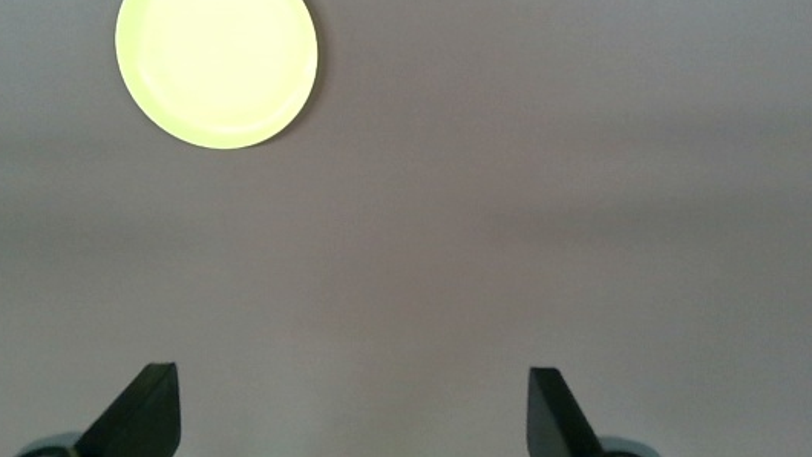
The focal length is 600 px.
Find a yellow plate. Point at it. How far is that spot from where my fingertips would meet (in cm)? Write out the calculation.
Where the fingertips would meet: pixel (360, 382), depth ≈ 16.4 cm
Yellow plate: pixel (216, 37), depth ≈ 55.6 cm
Ahead = object depth - fingertip depth = 55.6 - 16.4 = 39.2 cm
Right of the fingertips ≈ -16.1 cm
Down from the fingertips ≈ -18.1 cm
Total distance = √(ahead² + right² + down²) = √(39.2² + (-16.1)² + (-18.1)²) = 46.1 cm
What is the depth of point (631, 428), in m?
0.681
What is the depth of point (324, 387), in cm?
66.3
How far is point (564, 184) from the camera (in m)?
0.600
